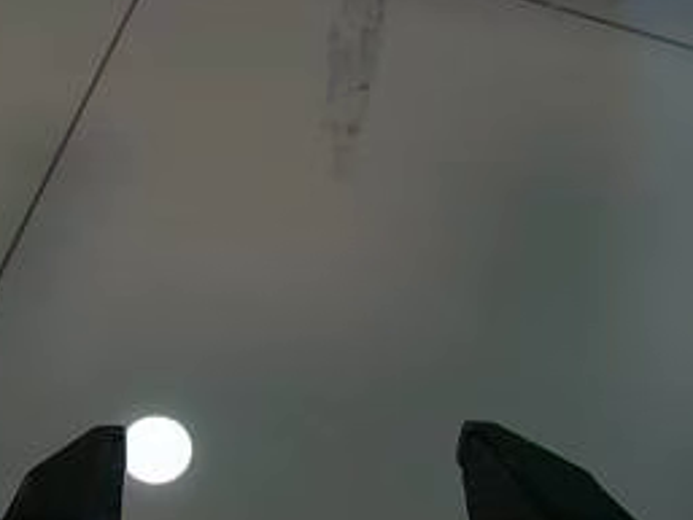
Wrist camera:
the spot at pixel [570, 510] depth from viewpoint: 9 centimetres
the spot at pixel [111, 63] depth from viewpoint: 88 centimetres
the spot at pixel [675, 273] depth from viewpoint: 86 centimetres
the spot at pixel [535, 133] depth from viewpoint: 90 centimetres
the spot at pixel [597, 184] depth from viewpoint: 89 centimetres
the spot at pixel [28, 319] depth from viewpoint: 77 centimetres
